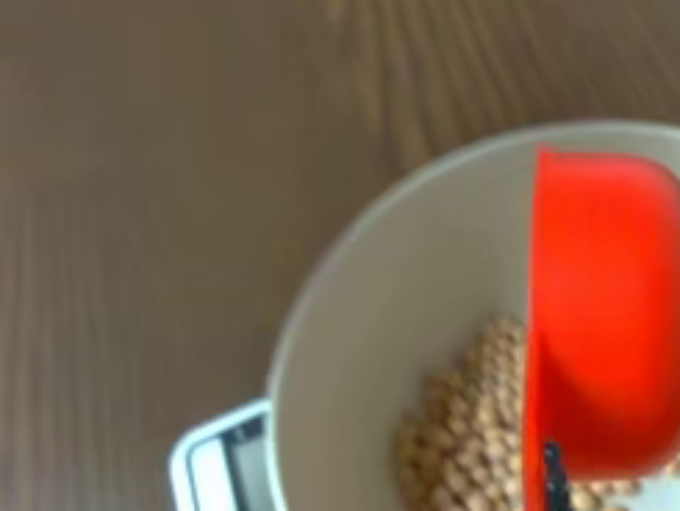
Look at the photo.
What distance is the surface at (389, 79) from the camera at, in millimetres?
439mm
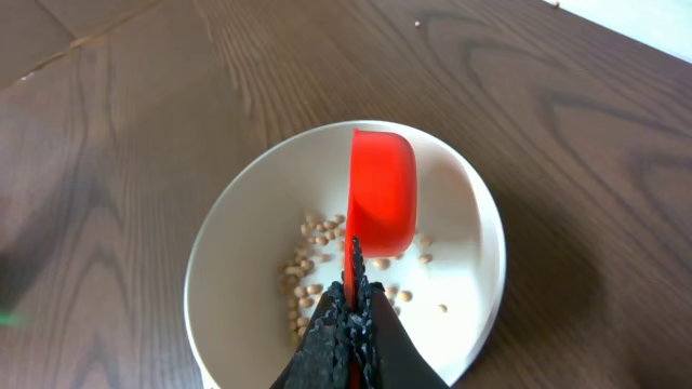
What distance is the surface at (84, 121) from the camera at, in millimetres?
546mm
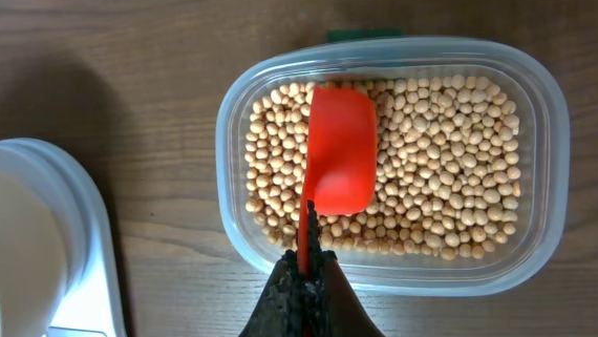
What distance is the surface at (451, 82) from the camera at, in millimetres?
171mm
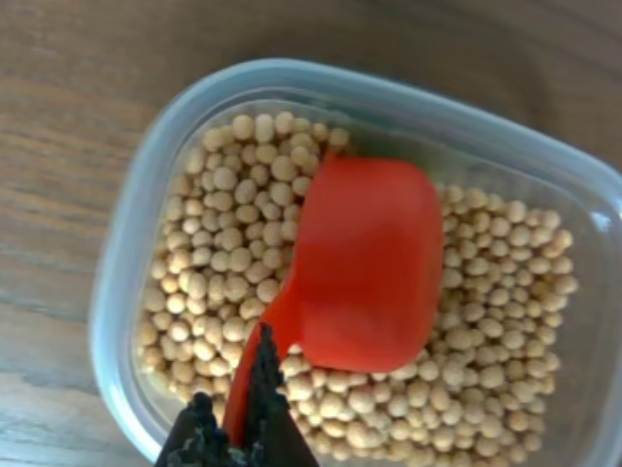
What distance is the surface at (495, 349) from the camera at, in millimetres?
196mm
